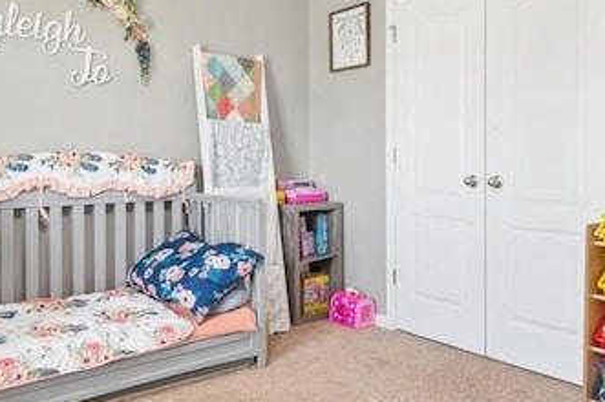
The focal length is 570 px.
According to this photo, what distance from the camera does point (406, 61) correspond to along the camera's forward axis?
11.1 feet

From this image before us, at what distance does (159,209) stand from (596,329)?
2.25m

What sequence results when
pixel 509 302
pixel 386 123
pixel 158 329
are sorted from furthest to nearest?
1. pixel 386 123
2. pixel 509 302
3. pixel 158 329

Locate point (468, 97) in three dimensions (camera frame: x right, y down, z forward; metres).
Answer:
(0.90, -0.57, 3.07)

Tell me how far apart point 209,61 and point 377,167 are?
1252 millimetres

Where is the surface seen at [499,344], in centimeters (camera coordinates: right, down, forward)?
(101, 73, 301)

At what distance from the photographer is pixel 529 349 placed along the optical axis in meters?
2.89

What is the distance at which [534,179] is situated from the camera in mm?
2809

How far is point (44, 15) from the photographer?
2868 mm

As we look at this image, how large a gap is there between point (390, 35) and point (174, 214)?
5.60 feet

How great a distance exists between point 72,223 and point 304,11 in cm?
220

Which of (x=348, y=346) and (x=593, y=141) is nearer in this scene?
(x=593, y=141)

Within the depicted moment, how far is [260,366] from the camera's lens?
286 centimetres

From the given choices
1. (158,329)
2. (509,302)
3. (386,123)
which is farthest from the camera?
(386,123)

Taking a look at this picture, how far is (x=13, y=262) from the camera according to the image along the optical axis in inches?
111

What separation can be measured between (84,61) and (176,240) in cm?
110

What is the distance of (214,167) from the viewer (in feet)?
11.3

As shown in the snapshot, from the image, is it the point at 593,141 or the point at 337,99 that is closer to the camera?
the point at 593,141

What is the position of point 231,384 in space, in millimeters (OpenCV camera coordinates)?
(-330, 835, 2647)

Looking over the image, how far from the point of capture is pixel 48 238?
9.51 feet

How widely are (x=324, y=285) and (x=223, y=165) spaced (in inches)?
41.7

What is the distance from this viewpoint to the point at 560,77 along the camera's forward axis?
2685mm
